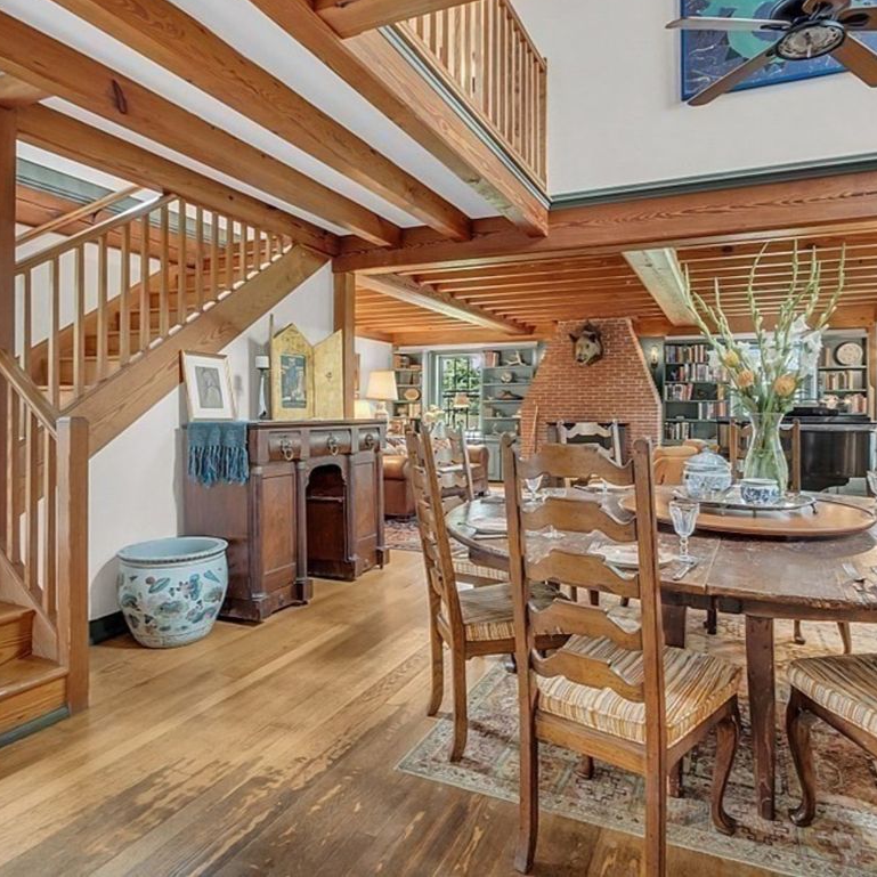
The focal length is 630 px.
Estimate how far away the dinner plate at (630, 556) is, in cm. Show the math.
Endpoints: (597, 554), (676, 554)
Real span ≈ 22.7 cm
Span in pixels = 676 − 597 = 79 px
Distance from the camera = focal length × real span ÷ span in pixels = 630 × 22.7 ÷ 79 = 181.0 cm
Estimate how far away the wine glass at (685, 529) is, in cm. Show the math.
Endpoints: (689, 498), (680, 562)
Real span ≈ 18.3 cm
Span in pixels = √((689 − 680)² + (562 − 498)²) = 65 px
Distance from the camera = focal length × real span ÷ span in pixels = 630 × 18.3 ÷ 65 = 177.4 cm
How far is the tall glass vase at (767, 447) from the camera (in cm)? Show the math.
Endpoints: (781, 413), (781, 492)
Real span ≈ 31.7 cm
Span in pixels = 492 − 413 = 79 px
Distance from the camera = focal length × real span ÷ span in pixels = 630 × 31.7 ÷ 79 = 252.8 cm
